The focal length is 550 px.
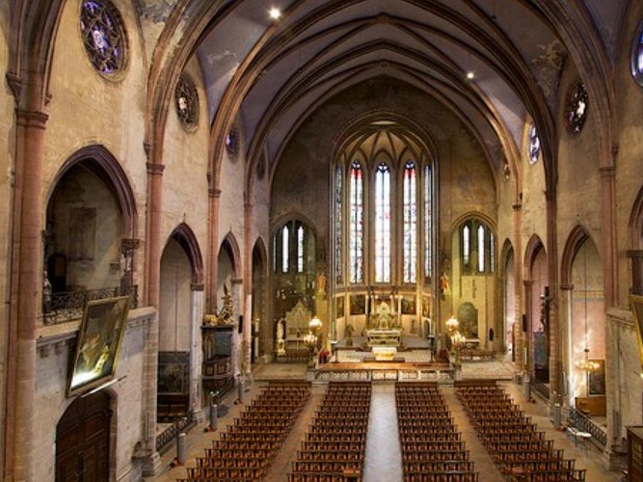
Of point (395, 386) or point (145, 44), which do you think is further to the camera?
point (395, 386)

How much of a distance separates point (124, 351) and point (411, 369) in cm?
1884

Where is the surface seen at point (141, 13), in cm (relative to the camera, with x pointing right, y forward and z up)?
(-591, 1805, 747)

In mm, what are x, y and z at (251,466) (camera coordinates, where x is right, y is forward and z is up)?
(-2143, 16752, -6857)

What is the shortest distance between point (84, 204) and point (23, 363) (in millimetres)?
6995

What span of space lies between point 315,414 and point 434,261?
18.4 meters

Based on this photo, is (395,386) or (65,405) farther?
(395,386)

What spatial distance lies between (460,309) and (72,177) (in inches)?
1174

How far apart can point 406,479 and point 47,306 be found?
34.2 ft

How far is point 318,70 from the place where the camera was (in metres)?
32.5

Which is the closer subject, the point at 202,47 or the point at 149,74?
the point at 149,74

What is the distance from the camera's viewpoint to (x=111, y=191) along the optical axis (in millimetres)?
17381

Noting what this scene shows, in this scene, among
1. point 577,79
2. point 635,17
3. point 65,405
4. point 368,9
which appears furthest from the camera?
point 368,9

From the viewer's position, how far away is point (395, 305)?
45890 mm

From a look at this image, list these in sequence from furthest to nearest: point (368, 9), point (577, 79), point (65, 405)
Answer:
point (368, 9) > point (577, 79) > point (65, 405)

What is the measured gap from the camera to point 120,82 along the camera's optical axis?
54.8ft

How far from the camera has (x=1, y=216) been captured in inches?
457

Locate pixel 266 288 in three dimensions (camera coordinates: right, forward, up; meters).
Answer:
(-3.92, 39.28, -3.41)

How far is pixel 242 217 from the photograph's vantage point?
3196 centimetres

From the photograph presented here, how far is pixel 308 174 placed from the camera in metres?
39.9

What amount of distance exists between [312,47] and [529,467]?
23.0 m

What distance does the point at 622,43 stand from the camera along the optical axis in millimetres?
18249

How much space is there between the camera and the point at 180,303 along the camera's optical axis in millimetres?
23862
